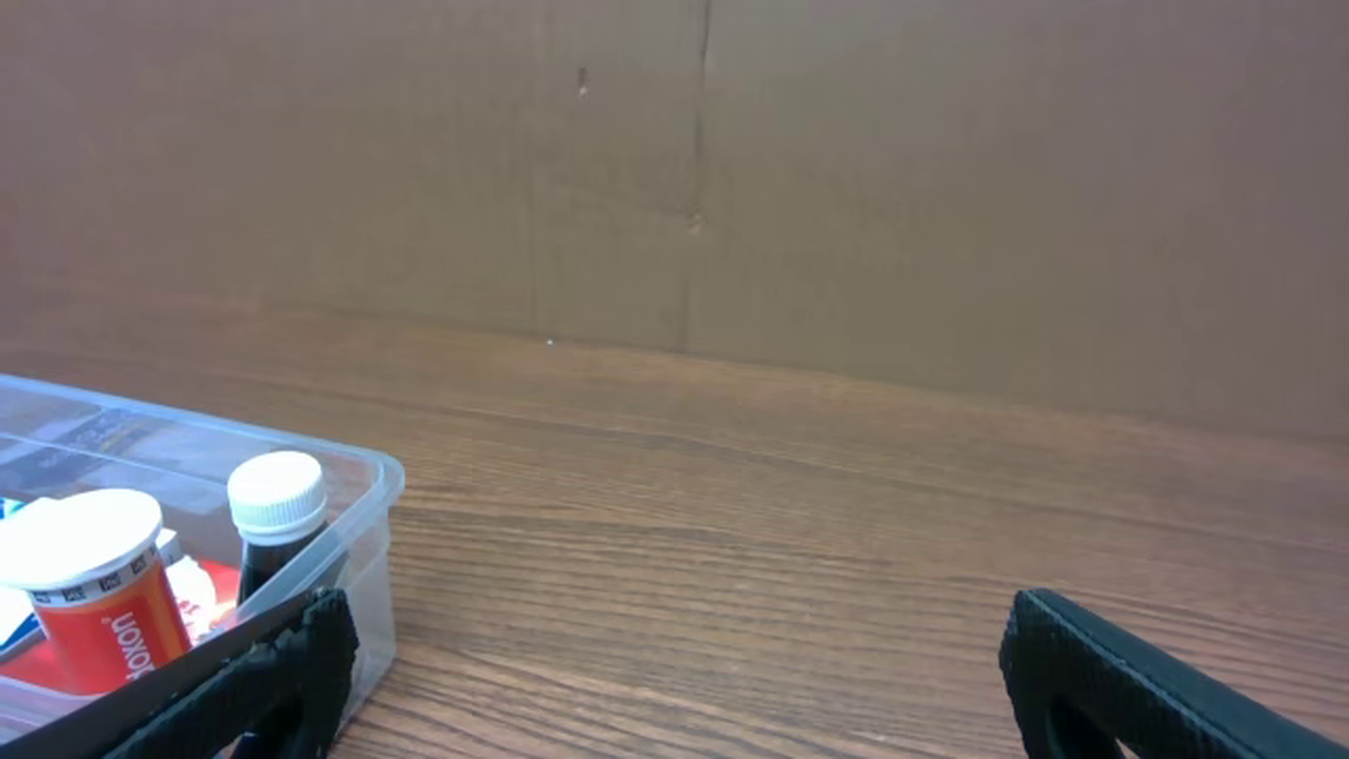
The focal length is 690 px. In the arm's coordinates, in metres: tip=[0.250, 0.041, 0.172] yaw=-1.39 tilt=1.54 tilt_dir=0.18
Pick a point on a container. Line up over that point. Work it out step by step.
Container: pixel (87, 441)
Where the gripper would land: below the picture
Error right in the picture ≈ -0.276 m
Error up in the picture ≈ 0.206 m
Picture right, in the arm's axes = (cos(yaw), sin(yaw)) = (cos(-1.39), sin(-1.39)) = (0.180, -0.984)
Picture up, in the arm's axes = (-sin(yaw), cos(yaw)) = (0.984, 0.180)
Move = error right × picture right + error up × picture up = -0.276 × (0.180, -0.984) + 0.206 × (0.984, 0.180) = (0.153, 0.309) m
New position = tip + move = (0.250, 0.041) + (0.153, 0.309) = (0.403, 0.350) m
Length of the move = √(0.153² + 0.309²) = 0.345 m
Already lined up (within 0.02 m)? 0.345 ≥ 0.02, so no
